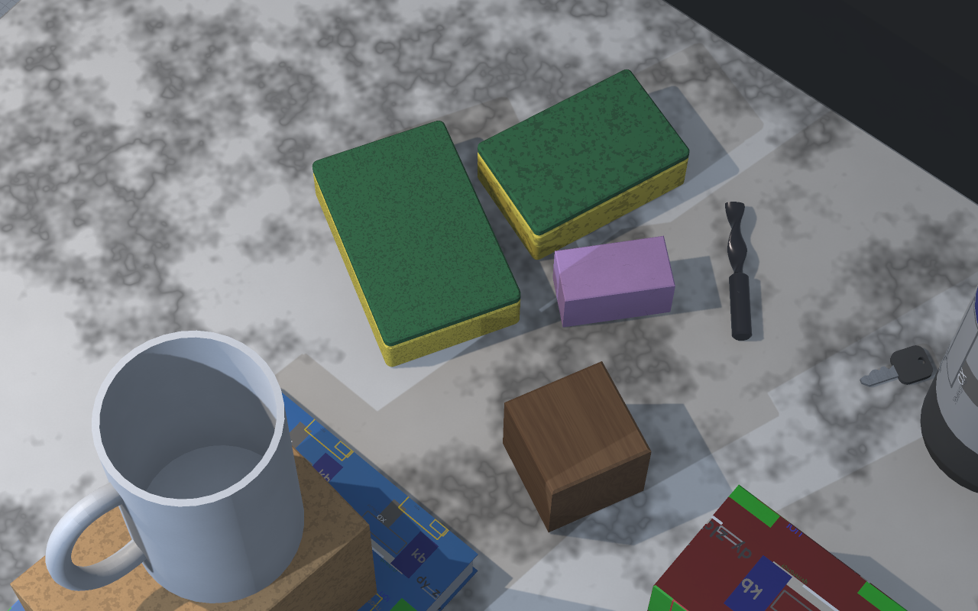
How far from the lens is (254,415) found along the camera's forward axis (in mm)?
876

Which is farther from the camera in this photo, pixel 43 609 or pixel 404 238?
pixel 404 238

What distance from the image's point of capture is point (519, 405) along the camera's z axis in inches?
39.42

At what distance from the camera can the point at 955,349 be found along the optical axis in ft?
3.216

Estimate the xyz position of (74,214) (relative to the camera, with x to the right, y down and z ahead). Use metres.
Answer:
(-0.218, -0.048, 1.106)

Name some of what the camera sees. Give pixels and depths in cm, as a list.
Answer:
- sponge (581,163): 108.4 cm
- key (902,368): 106.7 cm

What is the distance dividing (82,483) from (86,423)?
32mm

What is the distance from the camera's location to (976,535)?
1.029m

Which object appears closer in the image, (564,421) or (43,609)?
(43,609)

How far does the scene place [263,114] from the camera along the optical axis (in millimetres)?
1135

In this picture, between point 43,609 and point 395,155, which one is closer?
point 43,609

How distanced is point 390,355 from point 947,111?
2.252ft

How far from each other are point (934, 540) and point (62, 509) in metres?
0.427

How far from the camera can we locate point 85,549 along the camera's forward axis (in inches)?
35.43

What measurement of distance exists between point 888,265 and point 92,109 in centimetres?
43.3

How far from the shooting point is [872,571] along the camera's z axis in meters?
1.020

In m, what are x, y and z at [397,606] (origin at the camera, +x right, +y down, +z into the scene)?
(-0.043, 0.141, 0.985)

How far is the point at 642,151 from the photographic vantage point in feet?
3.570
